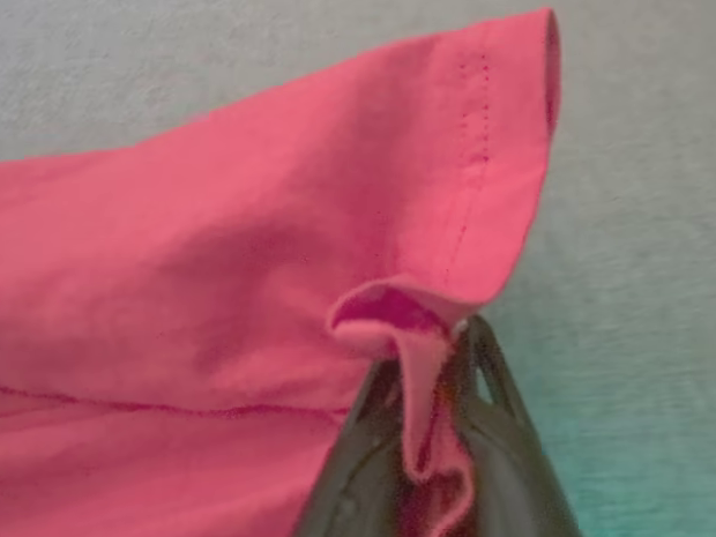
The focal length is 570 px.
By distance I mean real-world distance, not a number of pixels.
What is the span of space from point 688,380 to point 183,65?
19.4 cm

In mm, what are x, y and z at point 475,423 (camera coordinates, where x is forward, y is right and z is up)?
(72, 15, -20)

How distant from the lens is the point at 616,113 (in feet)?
0.58

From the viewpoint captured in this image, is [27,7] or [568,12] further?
[27,7]

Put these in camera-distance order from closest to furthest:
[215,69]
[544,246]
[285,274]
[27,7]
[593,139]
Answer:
[285,274] < [544,246] < [593,139] < [215,69] < [27,7]

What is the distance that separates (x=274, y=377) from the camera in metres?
0.11

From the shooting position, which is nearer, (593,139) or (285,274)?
(285,274)

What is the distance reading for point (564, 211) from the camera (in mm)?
155

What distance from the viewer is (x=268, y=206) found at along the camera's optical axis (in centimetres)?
10.7

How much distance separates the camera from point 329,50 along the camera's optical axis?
213 mm

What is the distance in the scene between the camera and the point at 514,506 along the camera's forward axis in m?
0.06

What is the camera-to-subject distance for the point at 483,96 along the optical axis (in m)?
0.11

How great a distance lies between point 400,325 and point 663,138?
13.1 cm

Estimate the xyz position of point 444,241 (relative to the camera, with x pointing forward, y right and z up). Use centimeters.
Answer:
(10.2, 1.6, 0.5)

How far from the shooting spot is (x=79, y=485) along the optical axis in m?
0.12

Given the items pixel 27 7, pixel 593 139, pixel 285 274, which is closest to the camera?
pixel 285 274

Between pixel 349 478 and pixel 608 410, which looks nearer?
pixel 349 478

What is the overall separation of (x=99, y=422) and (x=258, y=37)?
0.517ft

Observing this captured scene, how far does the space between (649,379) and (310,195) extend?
88mm

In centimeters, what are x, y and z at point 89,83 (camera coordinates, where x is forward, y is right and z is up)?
(21.3, -9.3, 6.5)

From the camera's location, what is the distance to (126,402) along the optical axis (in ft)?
0.39

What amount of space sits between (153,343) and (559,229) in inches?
4.13
